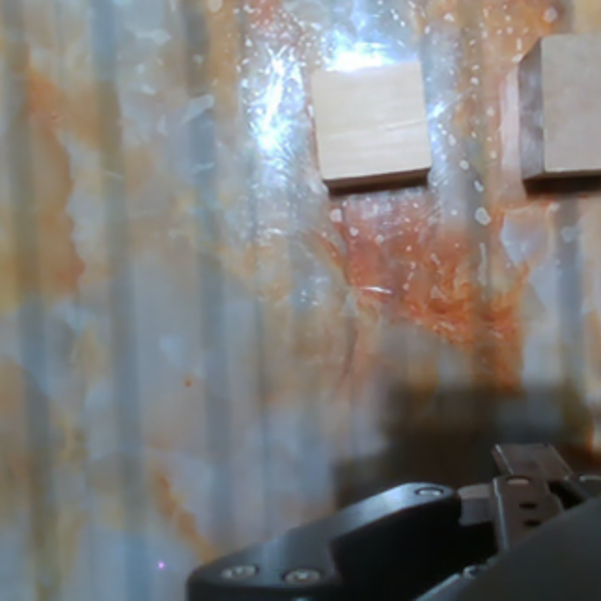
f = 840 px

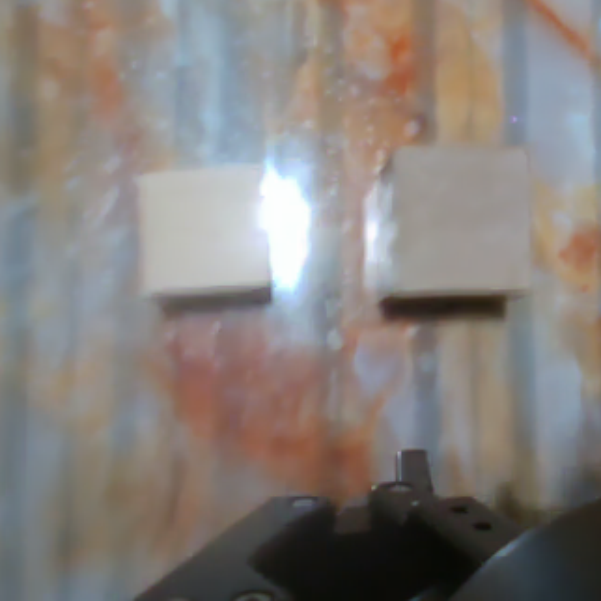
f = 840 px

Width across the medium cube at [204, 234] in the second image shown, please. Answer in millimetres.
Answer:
50 mm.
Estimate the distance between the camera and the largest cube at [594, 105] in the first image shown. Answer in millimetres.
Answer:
362 mm.
